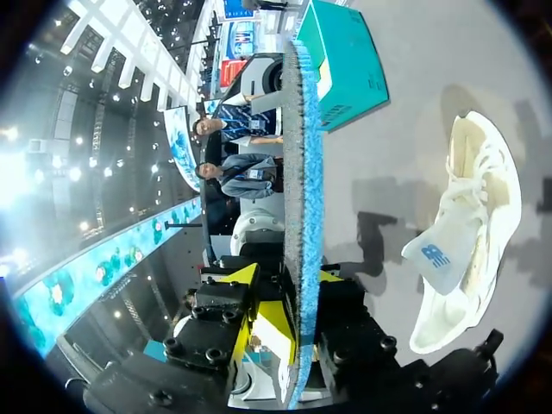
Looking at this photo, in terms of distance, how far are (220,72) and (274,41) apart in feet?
8.060

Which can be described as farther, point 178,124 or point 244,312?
point 178,124

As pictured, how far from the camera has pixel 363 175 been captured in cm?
44.8

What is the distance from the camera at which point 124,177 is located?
3.891 metres

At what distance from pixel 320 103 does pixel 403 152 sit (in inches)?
8.04

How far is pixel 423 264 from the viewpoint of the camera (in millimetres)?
98

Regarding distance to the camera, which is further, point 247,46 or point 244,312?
point 247,46

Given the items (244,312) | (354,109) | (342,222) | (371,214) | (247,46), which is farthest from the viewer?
(247,46)

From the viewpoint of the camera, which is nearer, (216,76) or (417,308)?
(417,308)

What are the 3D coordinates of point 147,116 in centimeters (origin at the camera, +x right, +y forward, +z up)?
(-449.2, 451.5, 277.4)

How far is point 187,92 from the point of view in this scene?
234.57 inches

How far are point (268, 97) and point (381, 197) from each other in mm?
585

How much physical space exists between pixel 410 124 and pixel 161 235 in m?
7.016

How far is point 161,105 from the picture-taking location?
16.709 ft

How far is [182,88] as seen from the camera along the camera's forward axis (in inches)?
228.19

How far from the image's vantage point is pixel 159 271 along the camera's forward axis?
504.9cm

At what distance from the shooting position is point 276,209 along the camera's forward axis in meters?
2.671

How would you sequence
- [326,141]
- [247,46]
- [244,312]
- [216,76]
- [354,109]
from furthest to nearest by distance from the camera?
[216,76], [247,46], [326,141], [354,109], [244,312]

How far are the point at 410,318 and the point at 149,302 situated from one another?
6.875m

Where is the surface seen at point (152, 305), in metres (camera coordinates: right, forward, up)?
(-4.319, 4.258, -3.620)

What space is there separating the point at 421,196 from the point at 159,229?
6868 millimetres

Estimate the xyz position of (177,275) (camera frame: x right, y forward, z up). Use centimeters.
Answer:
(-392.9, 576.3, -293.8)

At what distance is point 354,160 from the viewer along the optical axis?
0.487 m
